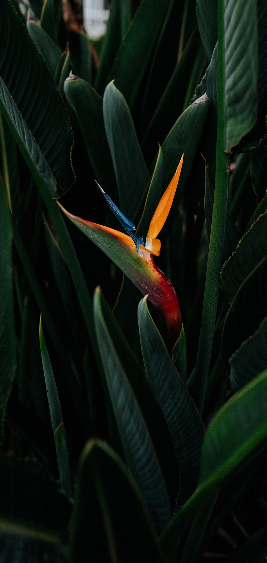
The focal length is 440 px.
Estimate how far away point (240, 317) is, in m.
0.431
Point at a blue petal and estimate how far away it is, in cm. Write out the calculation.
Pixel: (118, 213)
Opposite edges: (96, 180), (134, 237)
Size in pixels = sqrt((134 - 96)^2 + (237 - 180)^2) = 69 px
Actual size ≈ 7.4 cm
Depth = focal length * actual size / size in pixels = 440 * 7.4 / 69 = 47.2 cm
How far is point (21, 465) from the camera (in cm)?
33.4
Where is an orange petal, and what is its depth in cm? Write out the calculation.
Pixel: (164, 207)
Opposite edges: (147, 249), (183, 153)
Size in pixels = sqrt((183 - 147)^2 + (249 - 153)^2) = 103 px
Actual size ≈ 10.5 cm
Depth = focal length * actual size / size in pixels = 440 * 10.5 / 103 = 44.9 cm
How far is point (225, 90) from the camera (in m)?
0.413
